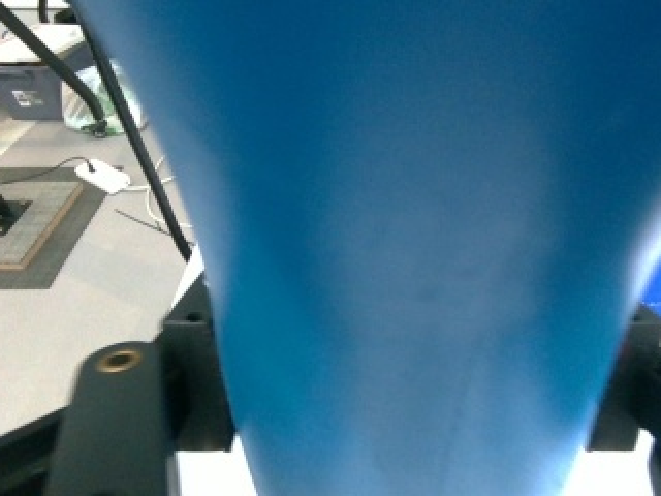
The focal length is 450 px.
### Give me the depth of pixel (75, 232). In feet, please. No need to be exact. Just the number.
5

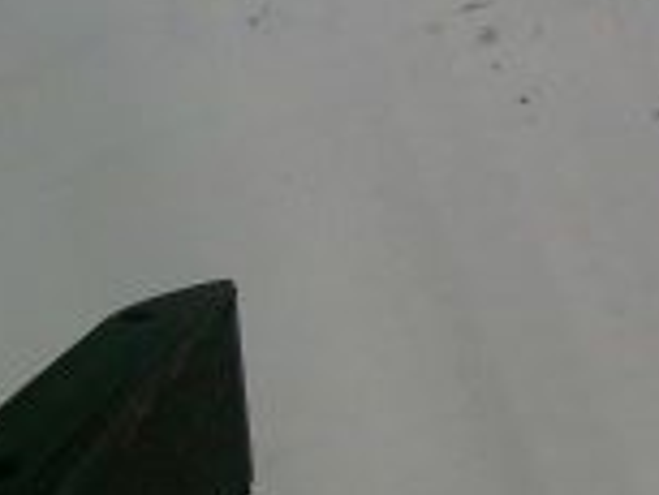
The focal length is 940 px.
### Give me the depth of pixel (338, 372). In feet, please. No need to be exact. Just the number.
1

